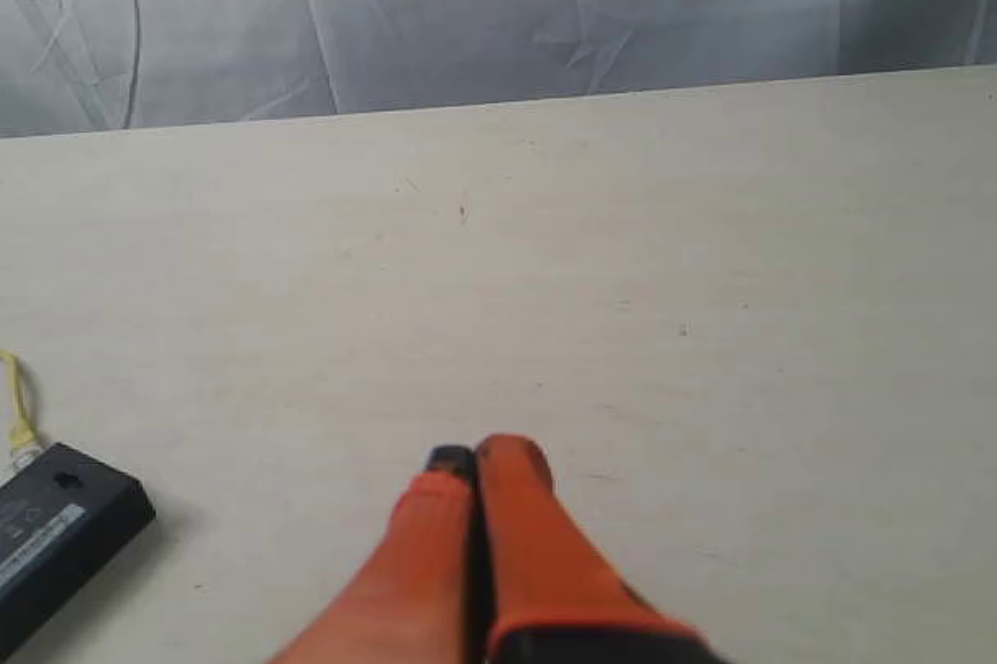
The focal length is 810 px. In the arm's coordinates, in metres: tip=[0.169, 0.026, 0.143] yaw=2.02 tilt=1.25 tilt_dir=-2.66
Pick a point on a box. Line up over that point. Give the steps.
Box: pixel (38, 556)
Going straight down, the gripper lands: below the picture
Gap right in the picture ~ -0.180 m
Gap up in the picture ~ 0.110 m
Picture right, in the arm's axes = (cos(yaw), sin(yaw)) = (cos(2.02), sin(2.02)) = (-0.434, 0.901)
Picture up, in the arm's axes = (-sin(yaw), cos(yaw)) = (-0.901, -0.434)
Move = gap right * picture right + gap up * picture up = -0.180 * (-0.434, 0.901) + 0.110 * (-0.901, -0.434) = (-0.021, -0.210) m
New position = tip + move = (0.169, 0.026) + (-0.021, -0.210) = (0.148, -0.184) m
Distance to move = sqrt((-0.021)**2 + (-0.210)**2) = 0.211 m
Lined up before moving (within 0.02 m)? 0.211 >= 0.02, so no
